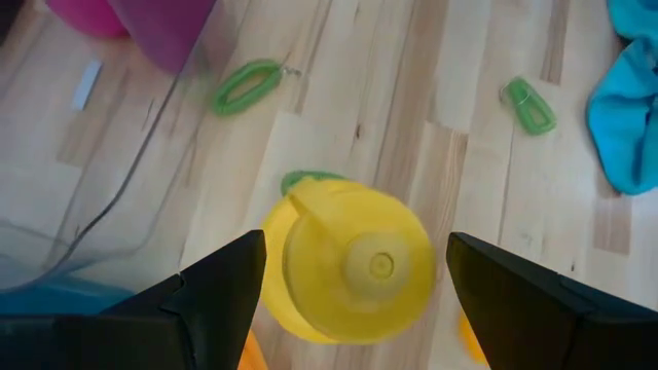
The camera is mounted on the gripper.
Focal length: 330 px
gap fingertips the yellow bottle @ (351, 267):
2.0 cm
